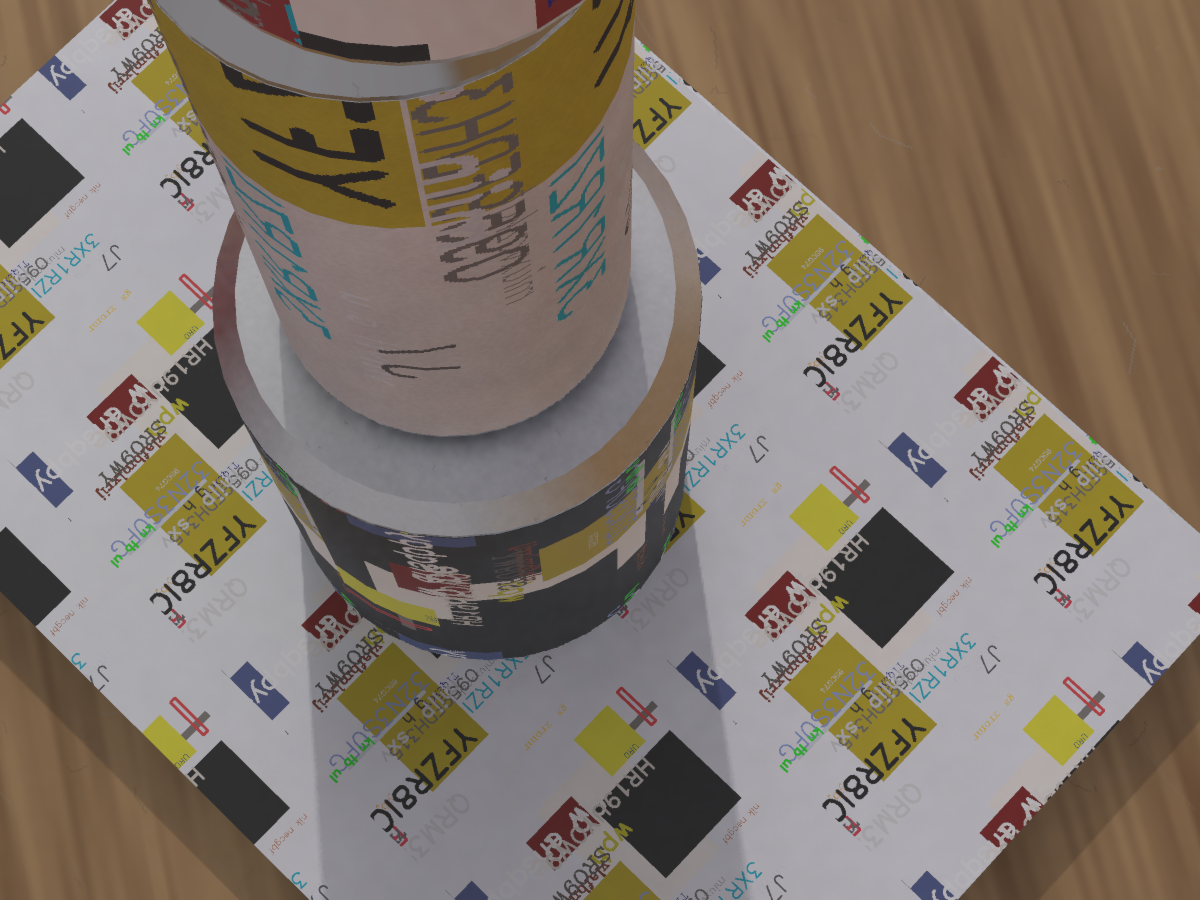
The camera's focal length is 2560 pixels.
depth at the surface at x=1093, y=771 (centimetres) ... 48.2
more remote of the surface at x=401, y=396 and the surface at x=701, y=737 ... surface at x=701, y=737
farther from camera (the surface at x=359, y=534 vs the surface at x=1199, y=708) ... surface at x=1199, y=708
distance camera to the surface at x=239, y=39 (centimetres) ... 25.0
